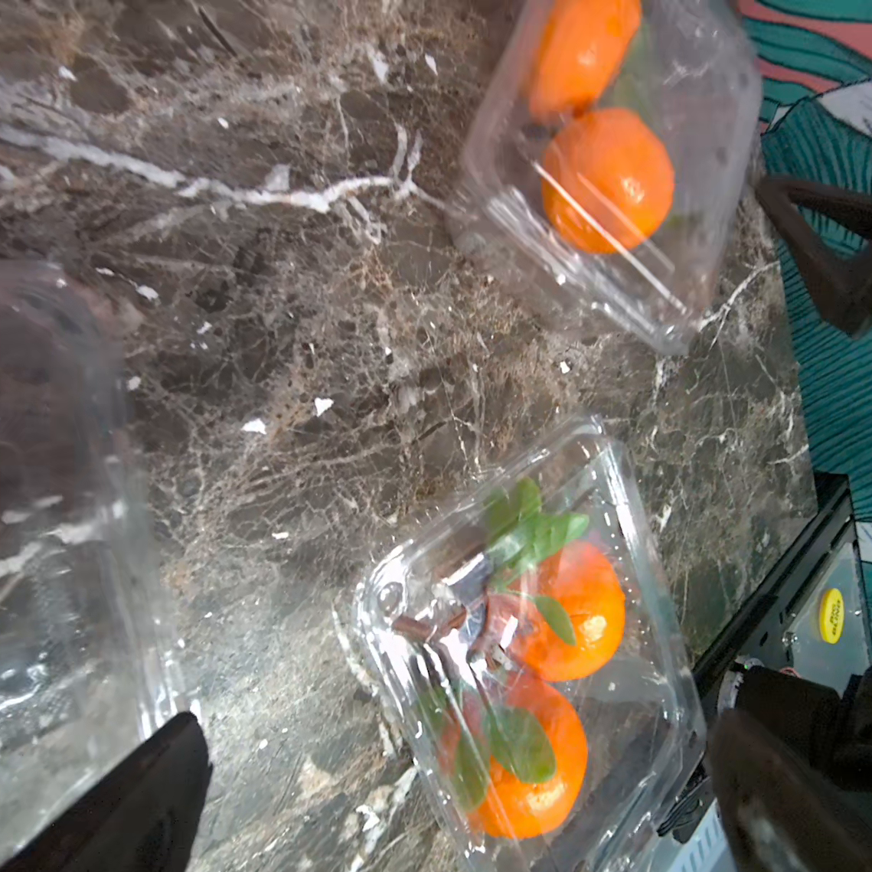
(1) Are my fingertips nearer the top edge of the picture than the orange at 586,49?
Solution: No.
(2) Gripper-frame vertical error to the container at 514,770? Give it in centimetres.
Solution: Down 9.5 cm.
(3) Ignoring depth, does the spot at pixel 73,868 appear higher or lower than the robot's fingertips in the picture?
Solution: Lower.
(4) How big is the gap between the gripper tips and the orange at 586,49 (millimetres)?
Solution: 261 mm.
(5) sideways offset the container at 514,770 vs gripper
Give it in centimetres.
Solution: Right 2.3 cm.
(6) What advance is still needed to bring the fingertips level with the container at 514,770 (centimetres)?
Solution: 5.5 cm.
